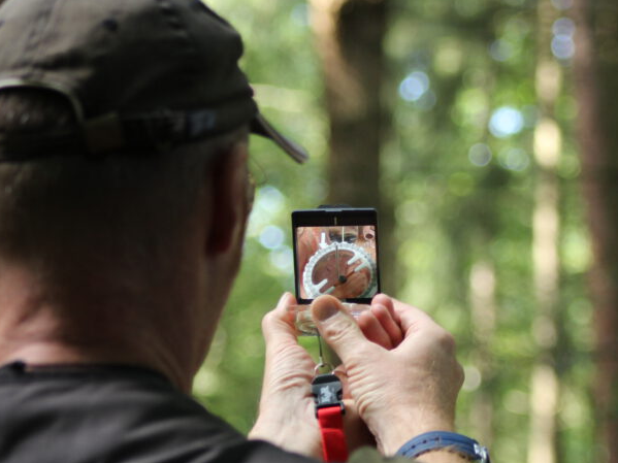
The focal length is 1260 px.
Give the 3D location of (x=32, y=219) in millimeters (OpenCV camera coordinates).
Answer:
(-335, -15, 1529)

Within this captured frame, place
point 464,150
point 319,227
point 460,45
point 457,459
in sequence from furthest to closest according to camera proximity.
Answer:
point 464,150, point 460,45, point 319,227, point 457,459

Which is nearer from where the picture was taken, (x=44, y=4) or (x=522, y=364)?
(x=44, y=4)

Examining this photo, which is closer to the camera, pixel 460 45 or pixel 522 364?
pixel 522 364

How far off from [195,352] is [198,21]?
1.40 ft

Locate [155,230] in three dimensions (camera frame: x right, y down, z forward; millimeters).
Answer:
(-188, -1, 1545)

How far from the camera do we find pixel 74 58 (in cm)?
153

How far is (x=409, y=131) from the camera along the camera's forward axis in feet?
70.8

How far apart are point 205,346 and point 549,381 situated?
53.1 feet

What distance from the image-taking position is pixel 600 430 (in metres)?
8.45

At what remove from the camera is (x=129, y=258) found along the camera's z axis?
1541mm

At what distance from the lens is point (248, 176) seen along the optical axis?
5.59 ft

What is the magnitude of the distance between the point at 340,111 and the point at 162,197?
615 centimetres

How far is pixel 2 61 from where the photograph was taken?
1.56 m

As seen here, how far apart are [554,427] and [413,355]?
50.1ft

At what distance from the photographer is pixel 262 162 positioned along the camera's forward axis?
62.1 ft

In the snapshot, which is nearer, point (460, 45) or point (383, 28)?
point (383, 28)

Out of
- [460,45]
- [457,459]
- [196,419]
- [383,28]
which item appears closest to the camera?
[196,419]

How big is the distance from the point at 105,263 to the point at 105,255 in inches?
0.4

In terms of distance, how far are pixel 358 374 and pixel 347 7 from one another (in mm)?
5980

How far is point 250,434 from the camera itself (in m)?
2.15

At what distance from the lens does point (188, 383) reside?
1.66 m

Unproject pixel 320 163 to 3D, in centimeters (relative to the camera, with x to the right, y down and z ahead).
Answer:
(17, -101, 1870)
